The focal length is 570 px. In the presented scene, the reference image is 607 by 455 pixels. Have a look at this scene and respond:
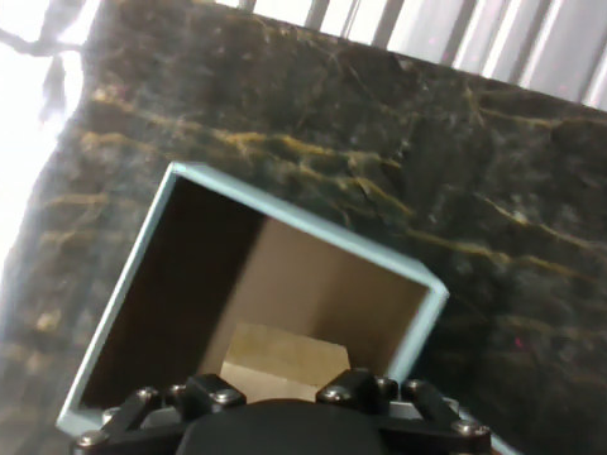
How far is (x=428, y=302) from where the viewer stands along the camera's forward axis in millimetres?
278

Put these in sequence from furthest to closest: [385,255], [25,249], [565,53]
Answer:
[25,249] > [565,53] > [385,255]

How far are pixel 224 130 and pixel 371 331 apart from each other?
14.9cm

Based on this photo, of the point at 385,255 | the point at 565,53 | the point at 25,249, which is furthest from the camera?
the point at 25,249

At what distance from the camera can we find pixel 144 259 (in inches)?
11.90

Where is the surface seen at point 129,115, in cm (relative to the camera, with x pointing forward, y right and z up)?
(33.9, -10.4, 6.7)

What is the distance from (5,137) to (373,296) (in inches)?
9.56

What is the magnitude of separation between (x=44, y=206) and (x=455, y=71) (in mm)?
258

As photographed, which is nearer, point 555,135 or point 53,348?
point 555,135

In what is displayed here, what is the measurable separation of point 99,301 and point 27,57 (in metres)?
0.153

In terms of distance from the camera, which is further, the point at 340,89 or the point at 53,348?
the point at 53,348

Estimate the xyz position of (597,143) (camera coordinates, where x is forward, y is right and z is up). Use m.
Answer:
(0.331, 0.168, 0.048)

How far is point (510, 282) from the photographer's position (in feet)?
1.125

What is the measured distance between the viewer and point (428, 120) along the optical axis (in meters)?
0.333

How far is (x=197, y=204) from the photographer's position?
339 millimetres

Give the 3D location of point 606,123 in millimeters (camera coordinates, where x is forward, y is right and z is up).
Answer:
(330, 172, 59)

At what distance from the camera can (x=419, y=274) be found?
0.275m

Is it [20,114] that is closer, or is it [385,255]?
[385,255]

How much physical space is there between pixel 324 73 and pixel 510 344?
7.70 inches

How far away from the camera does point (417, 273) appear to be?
0.276 meters

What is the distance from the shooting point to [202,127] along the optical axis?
1.111ft

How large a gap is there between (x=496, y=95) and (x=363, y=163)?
0.084 m

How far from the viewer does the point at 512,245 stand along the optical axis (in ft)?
1.116
